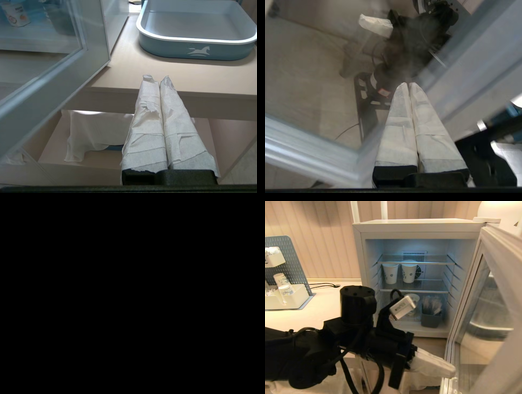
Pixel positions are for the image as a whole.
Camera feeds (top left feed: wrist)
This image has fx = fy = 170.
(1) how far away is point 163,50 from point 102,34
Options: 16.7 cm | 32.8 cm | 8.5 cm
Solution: 16.7 cm
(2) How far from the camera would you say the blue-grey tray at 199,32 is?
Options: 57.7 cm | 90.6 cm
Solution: 57.7 cm
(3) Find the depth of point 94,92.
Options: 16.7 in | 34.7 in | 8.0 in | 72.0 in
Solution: 16.7 in
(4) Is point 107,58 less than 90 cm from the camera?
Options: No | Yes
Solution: Yes
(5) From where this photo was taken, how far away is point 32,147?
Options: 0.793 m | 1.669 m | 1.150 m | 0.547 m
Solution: 0.793 m
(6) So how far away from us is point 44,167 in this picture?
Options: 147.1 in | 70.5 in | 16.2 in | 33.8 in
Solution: 33.8 in
